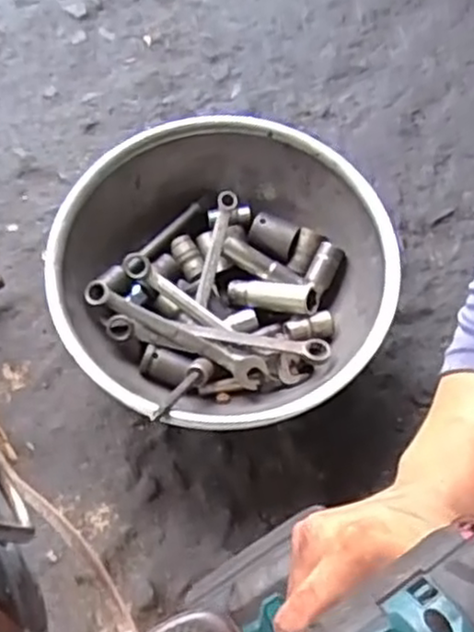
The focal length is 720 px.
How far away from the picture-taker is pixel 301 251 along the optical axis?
61.5 cm

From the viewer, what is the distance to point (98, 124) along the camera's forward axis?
0.717m

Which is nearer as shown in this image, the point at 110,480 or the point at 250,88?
the point at 110,480

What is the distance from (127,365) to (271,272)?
0.145 metres

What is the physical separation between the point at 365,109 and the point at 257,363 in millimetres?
310

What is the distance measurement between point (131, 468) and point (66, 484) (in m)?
0.052

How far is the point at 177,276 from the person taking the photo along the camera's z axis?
2.028 feet

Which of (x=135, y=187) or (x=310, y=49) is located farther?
(x=310, y=49)

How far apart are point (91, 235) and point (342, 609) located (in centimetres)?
43.1

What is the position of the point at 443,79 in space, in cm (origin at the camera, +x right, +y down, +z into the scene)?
(21.2, -24.4, 73.1)

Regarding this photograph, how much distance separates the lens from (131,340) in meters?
0.580

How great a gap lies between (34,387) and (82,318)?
7.9 centimetres

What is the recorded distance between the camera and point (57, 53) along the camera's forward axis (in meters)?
0.760

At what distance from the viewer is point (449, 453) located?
0.372 metres

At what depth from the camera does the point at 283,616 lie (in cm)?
31.2

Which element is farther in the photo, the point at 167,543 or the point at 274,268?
the point at 274,268

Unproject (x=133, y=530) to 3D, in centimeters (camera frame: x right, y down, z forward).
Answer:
(-7.9, 16.2, 55.7)

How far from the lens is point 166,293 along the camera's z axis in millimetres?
592

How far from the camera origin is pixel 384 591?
26.6 cm

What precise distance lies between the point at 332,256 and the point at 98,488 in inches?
10.47

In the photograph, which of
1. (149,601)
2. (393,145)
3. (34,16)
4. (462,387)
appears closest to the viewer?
(462,387)

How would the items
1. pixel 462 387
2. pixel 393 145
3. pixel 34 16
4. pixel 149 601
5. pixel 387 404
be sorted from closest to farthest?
pixel 462 387 < pixel 149 601 < pixel 387 404 < pixel 393 145 < pixel 34 16

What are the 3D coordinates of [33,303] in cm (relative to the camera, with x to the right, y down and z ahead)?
(-18.2, -1.2, 63.7)
